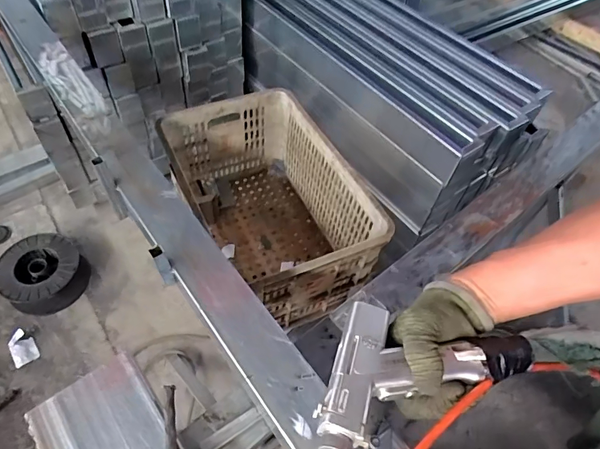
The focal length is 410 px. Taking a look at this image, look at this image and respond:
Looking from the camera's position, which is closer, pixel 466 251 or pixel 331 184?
pixel 466 251

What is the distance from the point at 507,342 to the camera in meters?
0.422

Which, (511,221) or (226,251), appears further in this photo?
(226,251)

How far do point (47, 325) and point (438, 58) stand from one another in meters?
1.384

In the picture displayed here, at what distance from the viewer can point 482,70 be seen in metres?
1.078

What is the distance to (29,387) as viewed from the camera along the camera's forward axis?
3.692 feet

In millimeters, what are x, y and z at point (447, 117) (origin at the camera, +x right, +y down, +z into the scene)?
(346, -251, 996)

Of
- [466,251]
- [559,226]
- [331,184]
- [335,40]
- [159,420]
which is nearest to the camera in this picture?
[559,226]

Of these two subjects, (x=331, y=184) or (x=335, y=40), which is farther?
(x=335, y=40)

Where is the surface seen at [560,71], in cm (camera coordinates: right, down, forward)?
(135.2, -79.5, 224.7)

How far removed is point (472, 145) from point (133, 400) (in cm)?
84.2

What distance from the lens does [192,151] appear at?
106.1 cm

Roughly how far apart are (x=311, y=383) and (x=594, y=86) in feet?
8.051

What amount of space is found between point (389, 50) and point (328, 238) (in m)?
0.542

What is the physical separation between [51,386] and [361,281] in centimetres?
95.3

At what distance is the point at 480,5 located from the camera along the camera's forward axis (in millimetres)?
2068

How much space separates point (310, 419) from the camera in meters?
0.485

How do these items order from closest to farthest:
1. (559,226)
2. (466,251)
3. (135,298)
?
1. (559,226)
2. (466,251)
3. (135,298)

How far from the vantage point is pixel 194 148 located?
105.5 cm

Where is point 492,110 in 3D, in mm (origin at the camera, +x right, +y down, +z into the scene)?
(457, -270, 1014)

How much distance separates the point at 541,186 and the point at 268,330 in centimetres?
71.0

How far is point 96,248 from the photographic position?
4.682 feet

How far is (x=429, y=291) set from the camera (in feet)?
1.465
